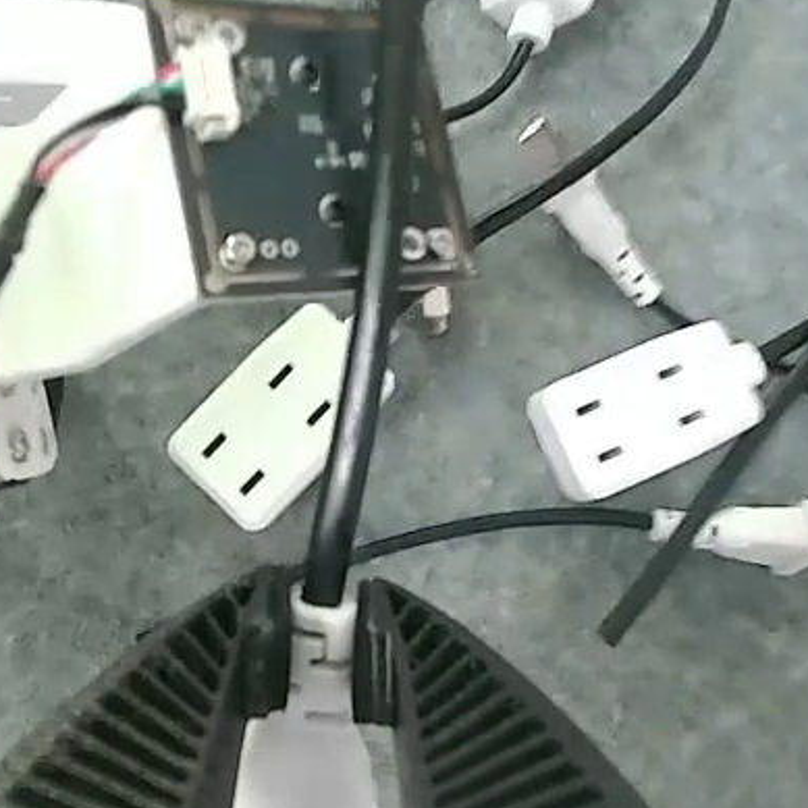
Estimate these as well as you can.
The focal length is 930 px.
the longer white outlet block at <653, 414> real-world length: 6 cm
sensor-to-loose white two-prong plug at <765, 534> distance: 22 cm
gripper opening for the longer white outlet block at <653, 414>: 3 cm
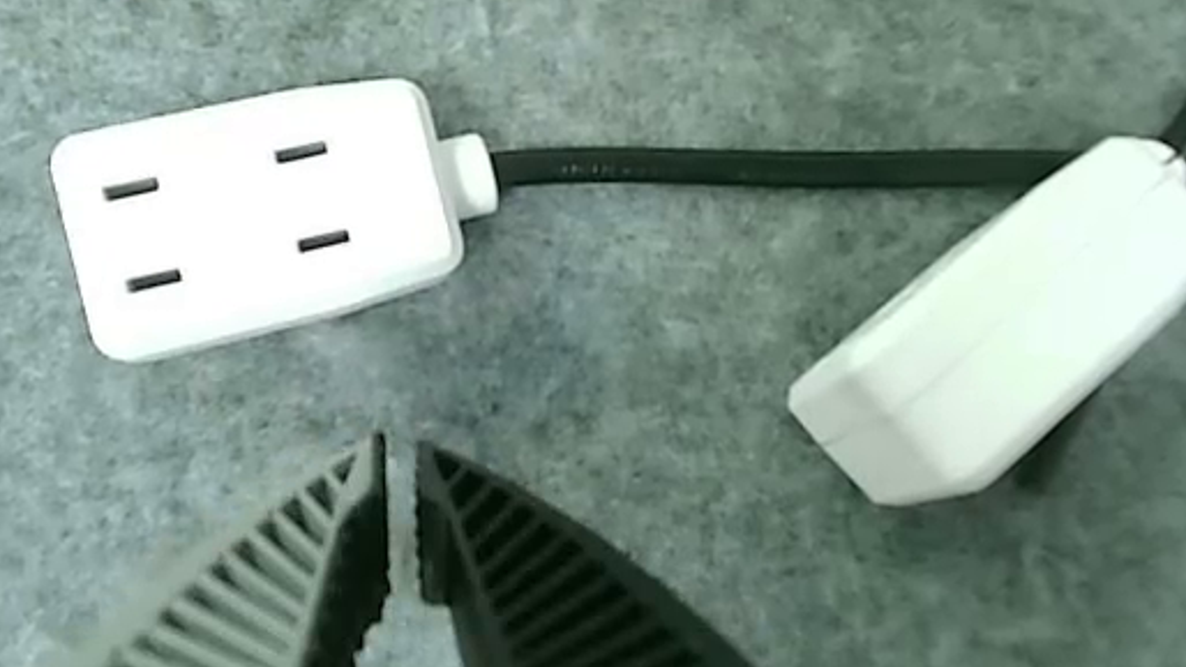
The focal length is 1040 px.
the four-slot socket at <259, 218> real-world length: 6 cm
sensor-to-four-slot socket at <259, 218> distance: 13 cm
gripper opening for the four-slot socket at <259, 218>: 3 cm
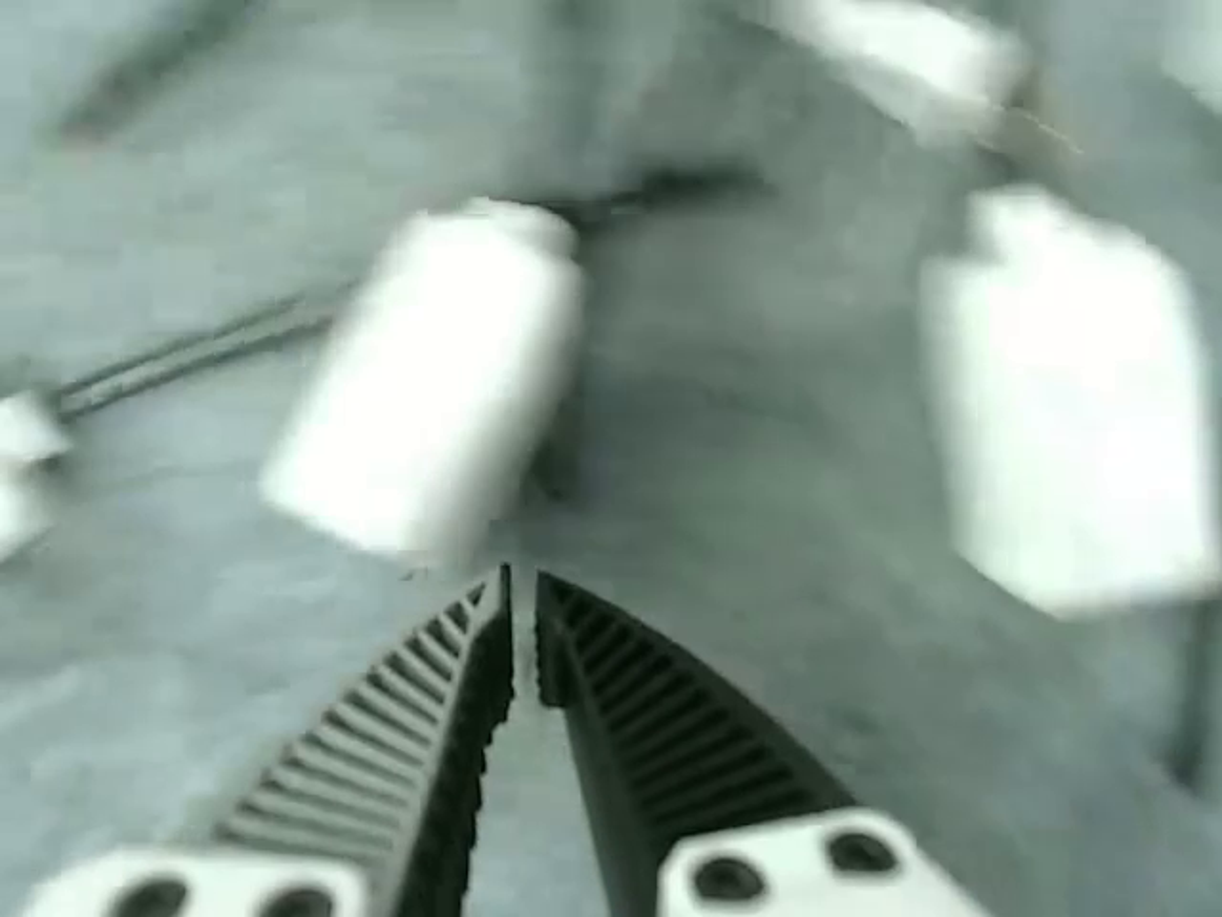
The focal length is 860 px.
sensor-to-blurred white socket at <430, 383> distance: 12 cm
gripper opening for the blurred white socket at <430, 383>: 4 cm
